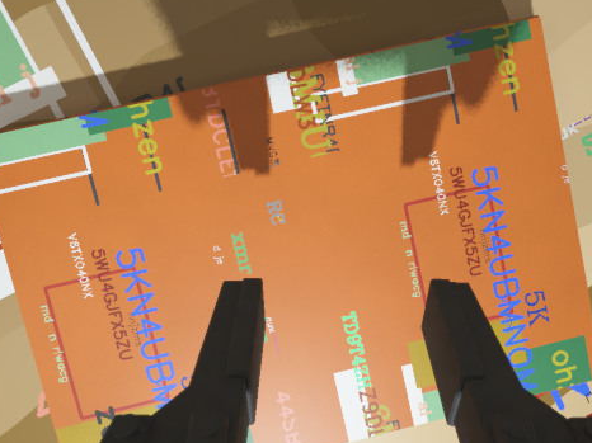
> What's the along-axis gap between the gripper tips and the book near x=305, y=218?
about 4.9 centimeters
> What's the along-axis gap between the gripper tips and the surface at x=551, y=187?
about 6.0 centimeters
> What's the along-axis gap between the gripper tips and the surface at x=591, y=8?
about 11.0 centimeters
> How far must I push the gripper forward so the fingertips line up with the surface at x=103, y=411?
about 1.0 centimeters
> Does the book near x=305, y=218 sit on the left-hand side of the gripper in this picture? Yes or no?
yes
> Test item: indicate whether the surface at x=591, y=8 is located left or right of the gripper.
right
